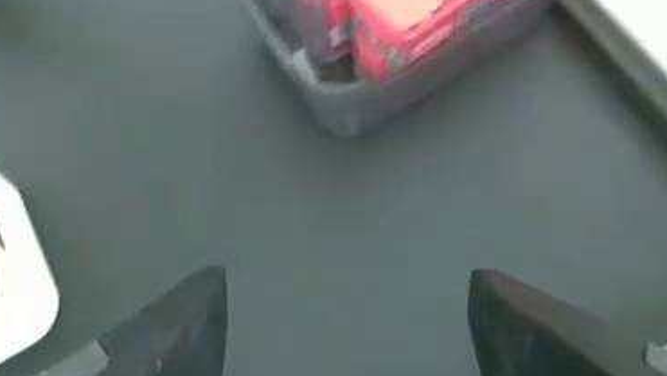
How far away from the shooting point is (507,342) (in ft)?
0.295

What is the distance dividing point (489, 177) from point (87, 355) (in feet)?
1.104

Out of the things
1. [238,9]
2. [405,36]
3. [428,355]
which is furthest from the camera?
[238,9]

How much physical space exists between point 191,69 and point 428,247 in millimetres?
212

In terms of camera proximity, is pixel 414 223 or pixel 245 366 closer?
pixel 245 366

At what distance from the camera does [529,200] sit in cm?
37.0

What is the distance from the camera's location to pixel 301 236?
1.217 ft

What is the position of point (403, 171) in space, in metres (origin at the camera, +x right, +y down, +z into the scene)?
(0.044, -0.010, 0.382)

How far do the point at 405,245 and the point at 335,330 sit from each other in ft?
0.222

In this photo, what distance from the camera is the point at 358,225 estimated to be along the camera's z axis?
371 millimetres

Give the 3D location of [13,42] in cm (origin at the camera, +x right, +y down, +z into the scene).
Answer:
(-25.3, -11.5, 44.0)

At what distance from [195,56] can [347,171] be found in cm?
14.7

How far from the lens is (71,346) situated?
35.4cm

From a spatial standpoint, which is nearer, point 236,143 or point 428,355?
point 428,355

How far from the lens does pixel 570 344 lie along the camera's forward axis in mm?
77

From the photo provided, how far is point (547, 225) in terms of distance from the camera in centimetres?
36.4

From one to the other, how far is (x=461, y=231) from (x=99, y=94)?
274 mm

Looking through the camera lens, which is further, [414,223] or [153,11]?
[153,11]

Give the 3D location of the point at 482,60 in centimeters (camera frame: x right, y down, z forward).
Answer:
(9.9, -8.5, 39.7)

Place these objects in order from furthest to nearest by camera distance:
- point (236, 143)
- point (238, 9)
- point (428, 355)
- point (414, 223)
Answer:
point (238, 9), point (236, 143), point (414, 223), point (428, 355)

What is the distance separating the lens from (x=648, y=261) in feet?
1.156

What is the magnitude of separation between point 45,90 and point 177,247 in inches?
6.59

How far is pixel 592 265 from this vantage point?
0.354 metres
